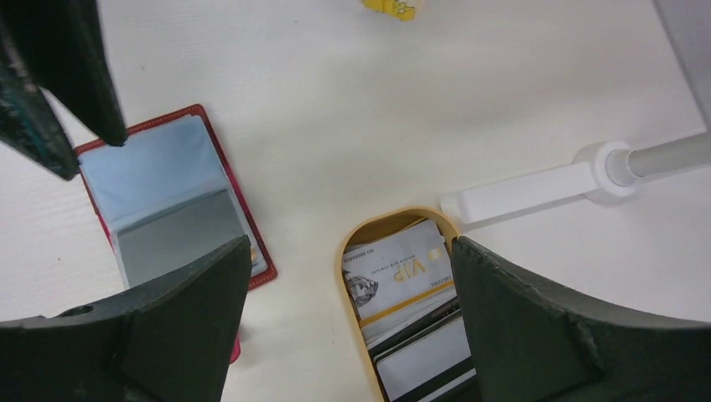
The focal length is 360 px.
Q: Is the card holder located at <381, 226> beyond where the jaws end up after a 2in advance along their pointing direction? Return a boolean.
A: true
